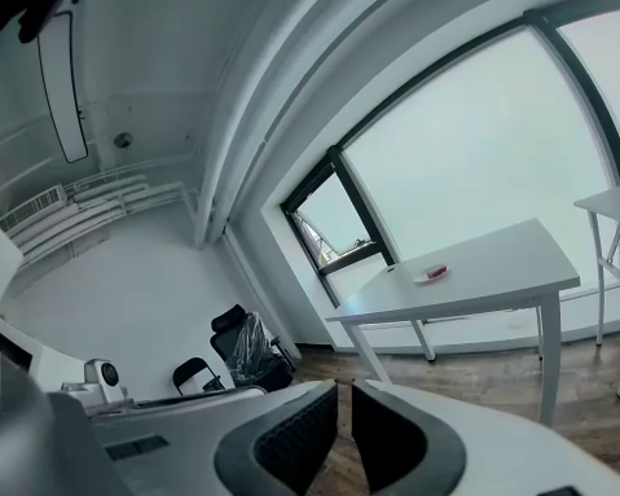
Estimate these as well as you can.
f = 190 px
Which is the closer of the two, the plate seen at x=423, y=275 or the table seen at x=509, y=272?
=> The table.
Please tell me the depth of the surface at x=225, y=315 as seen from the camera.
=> Approx. 1.72 m.
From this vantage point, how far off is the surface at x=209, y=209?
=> Approx. 1.85 m.
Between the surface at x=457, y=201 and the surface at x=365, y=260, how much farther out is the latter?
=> Approx. 0.66 m.
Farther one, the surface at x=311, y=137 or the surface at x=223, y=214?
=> The surface at x=223, y=214.
